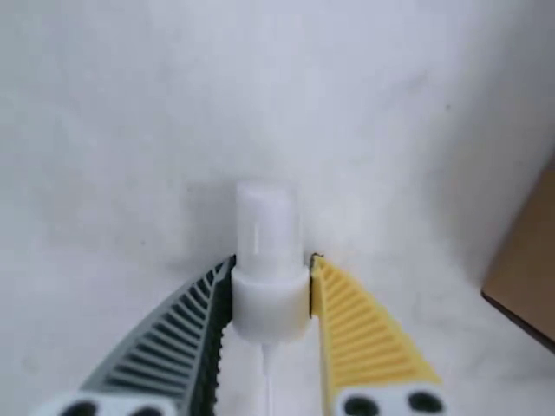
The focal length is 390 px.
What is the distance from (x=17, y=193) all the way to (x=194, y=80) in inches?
2.53

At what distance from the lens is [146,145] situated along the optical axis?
0.389ft

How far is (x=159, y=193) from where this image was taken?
0.12 meters

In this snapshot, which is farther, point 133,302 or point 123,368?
point 133,302

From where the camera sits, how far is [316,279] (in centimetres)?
11.2

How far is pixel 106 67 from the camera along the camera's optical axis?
113 millimetres

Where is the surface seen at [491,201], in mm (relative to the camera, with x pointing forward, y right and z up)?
(131, 73, 1)

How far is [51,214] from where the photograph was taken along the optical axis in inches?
4.84

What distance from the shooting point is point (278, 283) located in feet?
0.35

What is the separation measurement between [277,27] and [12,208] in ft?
0.32

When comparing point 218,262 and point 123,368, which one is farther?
point 218,262

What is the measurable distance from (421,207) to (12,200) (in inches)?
5.08

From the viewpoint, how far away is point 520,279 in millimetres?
125

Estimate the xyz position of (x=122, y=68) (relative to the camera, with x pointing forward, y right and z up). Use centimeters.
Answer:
(11.3, -4.2, 3.9)

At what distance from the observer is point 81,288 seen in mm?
130

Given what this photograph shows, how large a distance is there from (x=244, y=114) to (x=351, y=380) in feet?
0.25

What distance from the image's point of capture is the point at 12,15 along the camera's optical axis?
107 millimetres

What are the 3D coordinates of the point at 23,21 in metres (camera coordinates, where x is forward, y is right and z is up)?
(0.108, -0.067, 0.050)

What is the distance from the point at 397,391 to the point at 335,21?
9.6cm

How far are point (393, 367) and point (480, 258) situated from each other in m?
0.07
